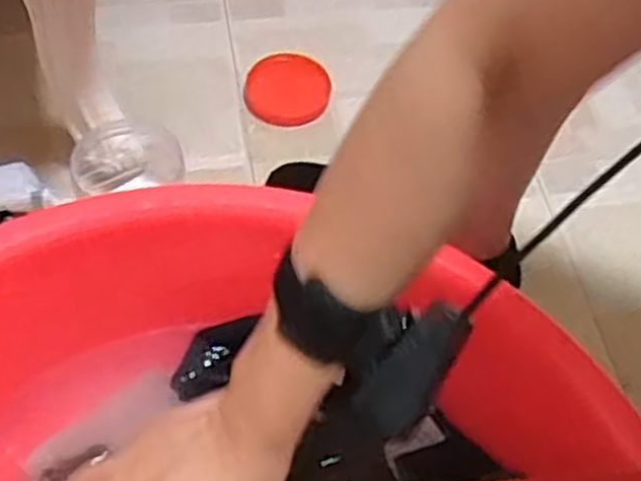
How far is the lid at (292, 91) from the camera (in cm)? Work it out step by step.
Edge pixels: (242, 90), (332, 90)
Actual span ≈ 10.0 cm
Apparent span = 332 - 242 = 90 px
Focal length ≈ 810 px
Distance from the camera = focal length × actual span / apparent span = 810 × 10.0 / 90 = 90.0 cm
